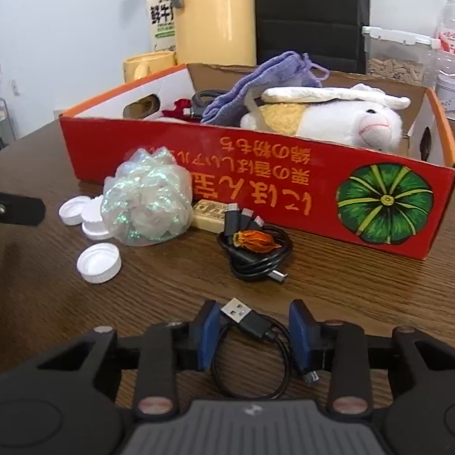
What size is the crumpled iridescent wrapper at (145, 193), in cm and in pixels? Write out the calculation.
Actual size ≈ 6.6 cm
Opposite edges: (144, 149), (148, 245)
Size in the image = √((148 - 144)² + (245 - 149)²) = 96 px
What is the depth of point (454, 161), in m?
0.163
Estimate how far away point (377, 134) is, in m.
0.197
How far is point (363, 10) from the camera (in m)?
0.464
